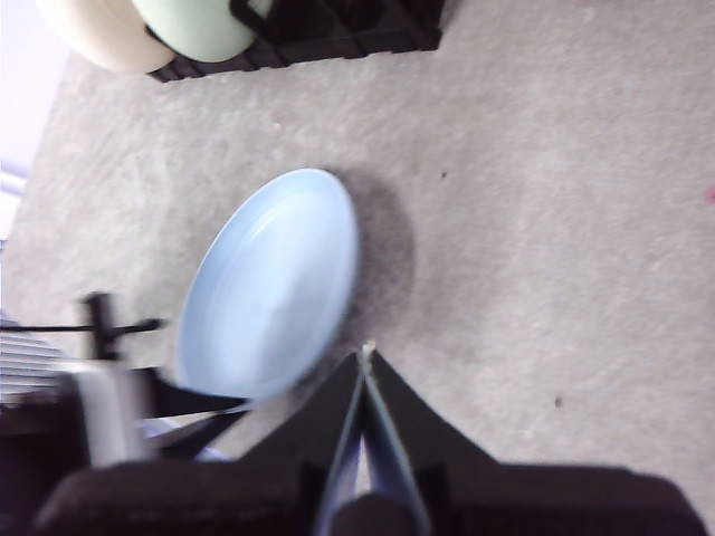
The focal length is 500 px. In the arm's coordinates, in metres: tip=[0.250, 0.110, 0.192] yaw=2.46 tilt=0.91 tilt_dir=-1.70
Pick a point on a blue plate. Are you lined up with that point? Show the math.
Blue plate: at (274, 279)
Going straight down, the gripper lands at: (553, 416)
Gap right in the picture ≈ -0.219 m
Gap up in the picture ≈ 0.120 m
Picture right, in the arm's axes = (cos(yaw), sin(yaw)) = (cos(2.46), sin(2.46)) = (-0.777, 0.630)
Picture up, in the arm's axes = (-sin(yaw), cos(yaw)) = (-0.630, -0.777)
Move = gap right * picture right + gap up * picture up = -0.219 * (-0.777, 0.630) + 0.120 * (-0.630, -0.777) = (0.095, -0.231) m
Goal = tip + move = (0.250, 0.110) + (0.095, -0.231) = (0.345, -0.121) m
Distance to move = sqrt(0.095^2 + (-0.231)^2) = 0.250 m
Lined up (within 0.02 m)? 0.250 >= 0.02, so no
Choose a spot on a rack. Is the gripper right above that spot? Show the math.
Rack: at (334, 28)
Going straight down, the gripper lands at: (553, 416)
Gap right in the picture ≈ -0.125 m
Gap up in the picture ≈ 0.307 m
Picture right, in the arm's axes = (cos(yaw), sin(yaw)) = (cos(2.46), sin(2.46)) = (-0.777, 0.630)
Picture up, in the arm's axes = (-sin(yaw), cos(yaw)) = (-0.630, -0.777)
Move = gap right * picture right + gap up * picture up = -0.125 * (-0.777, 0.630) + 0.307 * (-0.630, -0.777) = (-0.096, -0.317) m
Goal = tip + move = (0.250, 0.110) + (-0.096, -0.317) = (0.154, -0.207) m
Distance to move = sqrt((-0.096)^2 + (-0.317)^2) = 0.331 m
Lined up (within 0.02 m)? 0.331 >= 0.02, so no
